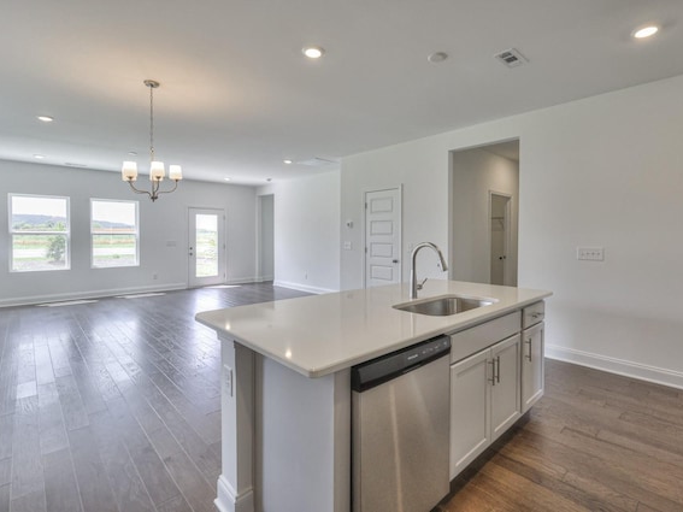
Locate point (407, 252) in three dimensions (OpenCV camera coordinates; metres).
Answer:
(0.99, -0.05, 5.14)

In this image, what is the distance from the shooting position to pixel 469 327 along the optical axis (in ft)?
5.86

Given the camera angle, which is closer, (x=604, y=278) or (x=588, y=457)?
(x=588, y=457)

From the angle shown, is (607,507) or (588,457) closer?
(607,507)

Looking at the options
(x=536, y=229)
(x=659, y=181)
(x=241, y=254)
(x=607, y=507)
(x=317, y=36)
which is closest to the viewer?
(x=607, y=507)

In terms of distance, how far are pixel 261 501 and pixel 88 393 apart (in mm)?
2199

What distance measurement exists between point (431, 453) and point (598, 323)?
9.10 ft

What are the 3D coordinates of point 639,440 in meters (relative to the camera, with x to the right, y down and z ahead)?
(1.90, 1.18, 2.15)

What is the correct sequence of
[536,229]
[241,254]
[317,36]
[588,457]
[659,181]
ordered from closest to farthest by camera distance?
[588,457] < [317,36] < [659,181] < [536,229] < [241,254]

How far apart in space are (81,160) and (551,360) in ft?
26.4

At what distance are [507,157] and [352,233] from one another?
116 inches

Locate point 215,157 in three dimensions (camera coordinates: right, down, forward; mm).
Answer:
(-2192, -1725, 6267)

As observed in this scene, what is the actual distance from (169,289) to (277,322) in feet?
25.2

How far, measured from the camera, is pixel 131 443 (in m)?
2.28

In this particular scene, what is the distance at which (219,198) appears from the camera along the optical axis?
9.24 meters

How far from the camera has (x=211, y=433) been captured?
7.82 ft

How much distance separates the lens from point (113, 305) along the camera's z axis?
6770mm

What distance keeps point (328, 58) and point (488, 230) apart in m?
3.83

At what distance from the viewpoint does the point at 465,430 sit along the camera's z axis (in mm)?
1774

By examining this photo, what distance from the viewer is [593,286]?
3.35 metres

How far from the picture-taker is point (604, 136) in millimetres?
3243

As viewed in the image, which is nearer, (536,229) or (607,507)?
(607,507)

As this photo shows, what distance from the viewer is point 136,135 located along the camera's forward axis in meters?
4.92
